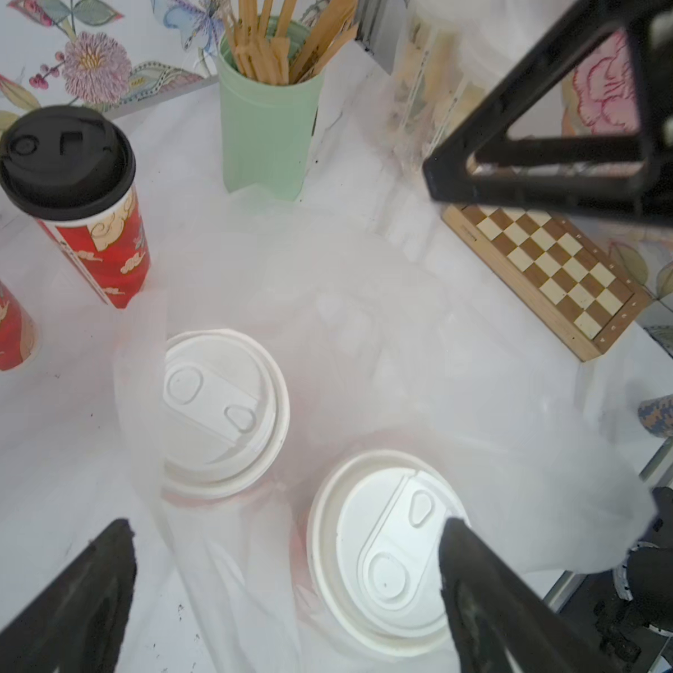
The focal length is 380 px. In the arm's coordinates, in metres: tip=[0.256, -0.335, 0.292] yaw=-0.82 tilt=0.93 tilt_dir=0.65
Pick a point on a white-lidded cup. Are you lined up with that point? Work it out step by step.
White-lidded cup: pixel (223, 388)
Where the gripper would land if it went straight down: (247, 530)
Offset right in the image ≈ -0.022 m
Offset up in the image ≈ 0.066 m
Image right, in the arm's axes = (cos(yaw), sin(yaw)) = (cos(-0.82), sin(-0.82)) = (0.682, -0.731)
Image up, in the arm's axes = (-sin(yaw), cos(yaw)) = (0.731, 0.682)
Move = offset right · image right + offset up · image up = -0.022 · (0.682, -0.731) + 0.066 · (0.731, 0.682) = (0.033, 0.061) m
Target = tip + move = (0.256, -0.335) + (0.033, 0.061) = (0.289, -0.274) m
Length of the move = √(0.033² + 0.061²) = 0.069 m
Lined up (within 0.02 m)? 0.069 ≥ 0.02, so no
